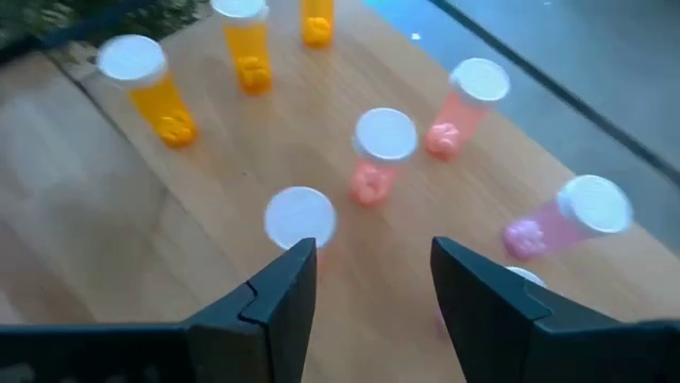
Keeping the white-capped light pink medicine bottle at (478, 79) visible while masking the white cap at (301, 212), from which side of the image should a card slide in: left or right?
left
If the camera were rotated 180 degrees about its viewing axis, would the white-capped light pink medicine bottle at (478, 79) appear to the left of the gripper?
yes
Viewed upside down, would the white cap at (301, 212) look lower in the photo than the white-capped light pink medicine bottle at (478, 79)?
no
